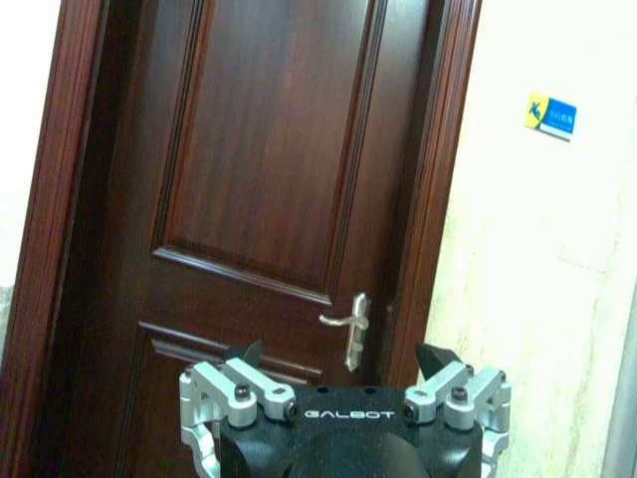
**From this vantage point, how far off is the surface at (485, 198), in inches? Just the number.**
27.8

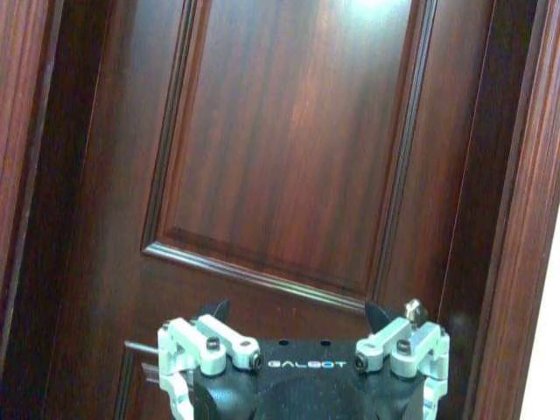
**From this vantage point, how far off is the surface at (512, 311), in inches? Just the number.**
16.5

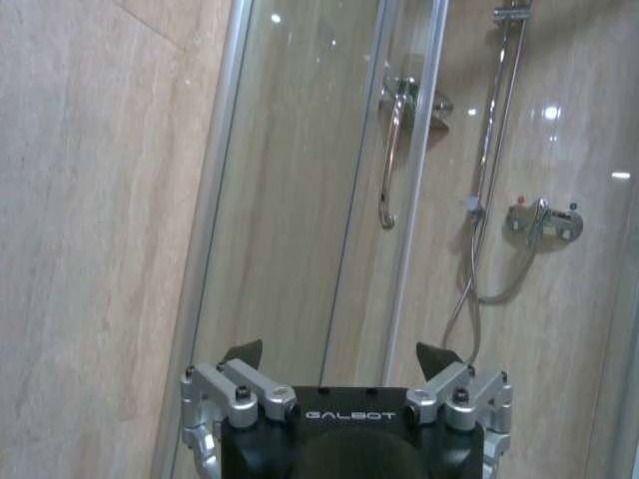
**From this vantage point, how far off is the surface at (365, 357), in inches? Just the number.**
18.7

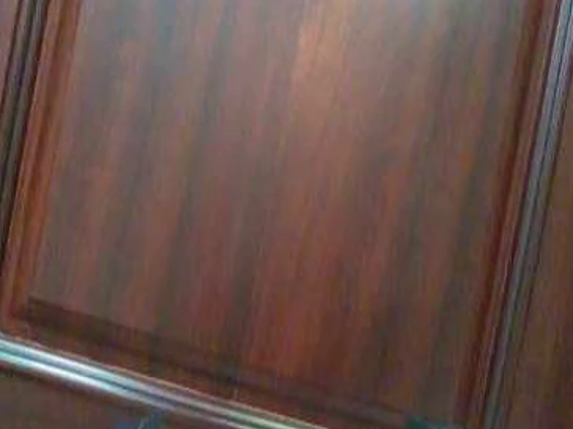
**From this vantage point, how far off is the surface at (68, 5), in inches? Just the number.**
15.3

